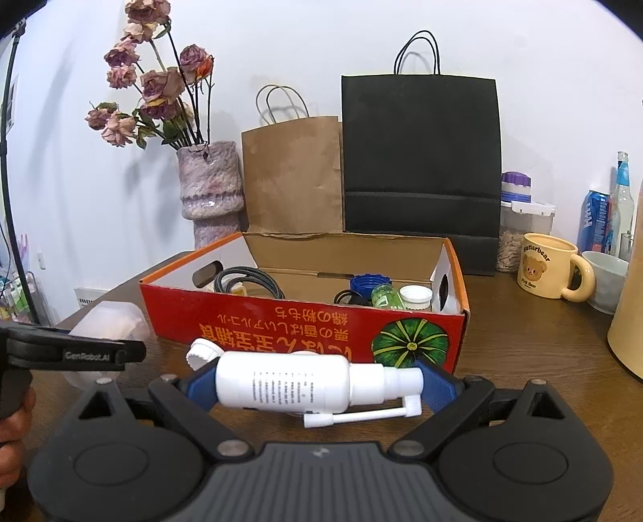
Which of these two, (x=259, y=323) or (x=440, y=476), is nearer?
(x=440, y=476)

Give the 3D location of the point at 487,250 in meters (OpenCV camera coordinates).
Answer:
(0.262, -0.063, 0.424)

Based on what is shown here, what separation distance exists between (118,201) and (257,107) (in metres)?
0.533

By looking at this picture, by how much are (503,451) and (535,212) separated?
1.551 feet

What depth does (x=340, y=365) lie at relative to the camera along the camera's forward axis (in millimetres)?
118

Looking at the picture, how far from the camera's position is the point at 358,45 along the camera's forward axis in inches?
16.98

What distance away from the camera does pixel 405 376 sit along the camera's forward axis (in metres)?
0.122

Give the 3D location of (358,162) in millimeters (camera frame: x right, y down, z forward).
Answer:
(55, -199, 434)

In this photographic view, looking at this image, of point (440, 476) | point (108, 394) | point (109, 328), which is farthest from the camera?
point (109, 328)

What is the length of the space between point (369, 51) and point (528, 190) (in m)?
0.388

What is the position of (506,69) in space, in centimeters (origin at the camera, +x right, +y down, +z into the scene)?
(35.3, -42.6, 37.3)

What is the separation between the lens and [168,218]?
700 mm

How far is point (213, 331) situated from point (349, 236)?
0.242 meters

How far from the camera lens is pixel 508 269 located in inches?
17.28

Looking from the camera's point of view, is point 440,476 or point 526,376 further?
point 526,376

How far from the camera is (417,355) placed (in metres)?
0.215

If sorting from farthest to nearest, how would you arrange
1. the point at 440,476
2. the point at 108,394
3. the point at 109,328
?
the point at 109,328
the point at 108,394
the point at 440,476

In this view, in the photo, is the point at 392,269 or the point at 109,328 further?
the point at 392,269

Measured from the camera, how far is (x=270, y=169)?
52.7 centimetres

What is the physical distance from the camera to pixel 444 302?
0.919ft

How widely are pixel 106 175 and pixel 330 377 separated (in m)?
0.981

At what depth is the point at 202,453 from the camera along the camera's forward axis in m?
0.055

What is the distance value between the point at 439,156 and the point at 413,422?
14.77 inches
